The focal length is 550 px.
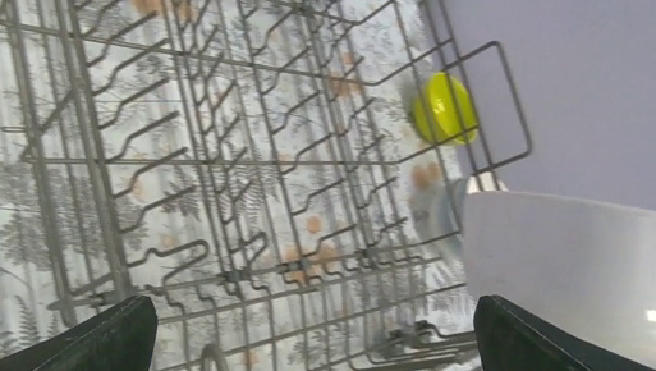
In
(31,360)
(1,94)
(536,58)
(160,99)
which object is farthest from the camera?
(536,58)

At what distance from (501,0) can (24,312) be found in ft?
2.675

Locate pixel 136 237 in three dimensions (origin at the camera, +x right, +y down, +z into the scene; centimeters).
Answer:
(-16.8, 4.6, 47.8)

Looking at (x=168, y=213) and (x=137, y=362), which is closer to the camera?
(x=137, y=362)

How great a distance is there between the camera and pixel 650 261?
16.1cm

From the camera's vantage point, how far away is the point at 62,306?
0.415m

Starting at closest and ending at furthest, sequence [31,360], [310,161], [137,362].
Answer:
[31,360], [137,362], [310,161]

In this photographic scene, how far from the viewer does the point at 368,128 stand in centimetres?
75.3

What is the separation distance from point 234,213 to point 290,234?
0.074 m

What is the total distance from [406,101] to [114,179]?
48.1cm

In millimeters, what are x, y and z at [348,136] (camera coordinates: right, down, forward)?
(26, -62, 719)

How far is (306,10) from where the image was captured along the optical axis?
2.409ft

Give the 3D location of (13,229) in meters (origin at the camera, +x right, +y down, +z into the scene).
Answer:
(-0.239, 0.034, 0.412)

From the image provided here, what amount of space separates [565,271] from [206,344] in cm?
38.3

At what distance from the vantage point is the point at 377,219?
706 mm

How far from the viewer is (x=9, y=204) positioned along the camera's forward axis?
0.417 m

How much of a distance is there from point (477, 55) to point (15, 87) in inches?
27.94

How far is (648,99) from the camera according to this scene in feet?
2.482

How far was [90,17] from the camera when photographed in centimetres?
51.9

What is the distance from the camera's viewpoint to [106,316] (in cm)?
11.8

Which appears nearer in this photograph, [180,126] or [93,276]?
[93,276]

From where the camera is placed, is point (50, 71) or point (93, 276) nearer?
point (93, 276)

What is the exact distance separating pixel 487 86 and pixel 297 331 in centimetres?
56.2
